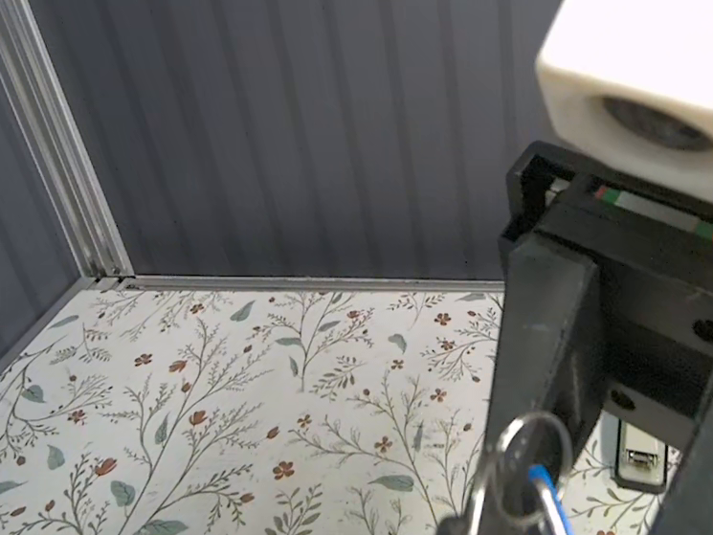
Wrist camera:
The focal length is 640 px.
how much farther the surface at (385, 84) is than the surface at (635, 332) ... 48.0 cm
the surface at (359, 161) vs the surface at (385, 475) depth delta ... 17.8 cm
Euclidean the surface at (282, 493)–the surface at (359, 161) ... 32.0 cm
the surface at (412, 104) depth value ... 64.5 cm
the surface at (315, 332) z-depth ... 66.7 cm
